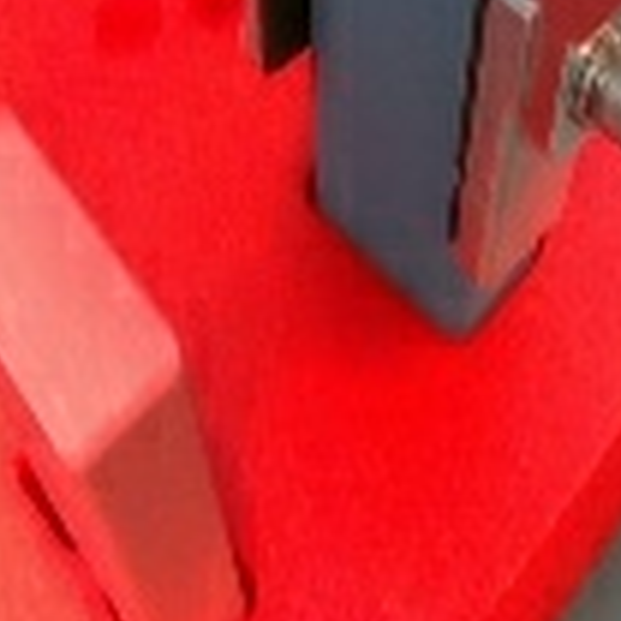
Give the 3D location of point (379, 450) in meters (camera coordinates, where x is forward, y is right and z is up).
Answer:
(0.151, 0.011, -0.017)

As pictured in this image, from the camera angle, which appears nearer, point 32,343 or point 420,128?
point 32,343

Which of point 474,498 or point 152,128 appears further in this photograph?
point 152,128

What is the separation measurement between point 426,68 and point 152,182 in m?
0.07

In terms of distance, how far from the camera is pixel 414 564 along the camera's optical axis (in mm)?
142

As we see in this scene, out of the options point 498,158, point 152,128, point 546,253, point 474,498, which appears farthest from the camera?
point 152,128

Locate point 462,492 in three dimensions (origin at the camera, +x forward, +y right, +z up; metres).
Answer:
(0.146, 0.024, -0.021)

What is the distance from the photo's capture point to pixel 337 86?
0.505 feet

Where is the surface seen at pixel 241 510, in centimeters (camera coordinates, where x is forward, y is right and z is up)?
(14.8, -1.1, -2.4)

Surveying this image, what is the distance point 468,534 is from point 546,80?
0.05 meters

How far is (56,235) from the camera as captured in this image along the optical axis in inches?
4.26

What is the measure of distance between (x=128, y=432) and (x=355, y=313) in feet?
0.24

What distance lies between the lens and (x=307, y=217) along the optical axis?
6.88 inches

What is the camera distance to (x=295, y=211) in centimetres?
17.5

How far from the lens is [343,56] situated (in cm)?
14.9

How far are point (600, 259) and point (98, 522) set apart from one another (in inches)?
3.94

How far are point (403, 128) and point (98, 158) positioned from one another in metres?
0.07

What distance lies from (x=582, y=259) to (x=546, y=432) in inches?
1.12

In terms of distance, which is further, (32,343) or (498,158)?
(498,158)

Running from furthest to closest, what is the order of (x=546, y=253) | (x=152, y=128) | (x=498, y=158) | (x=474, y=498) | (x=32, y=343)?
(x=152, y=128), (x=546, y=253), (x=474, y=498), (x=498, y=158), (x=32, y=343)

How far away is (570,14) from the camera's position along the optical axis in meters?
0.11

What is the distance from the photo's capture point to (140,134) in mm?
188

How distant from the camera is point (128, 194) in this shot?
18.1 centimetres
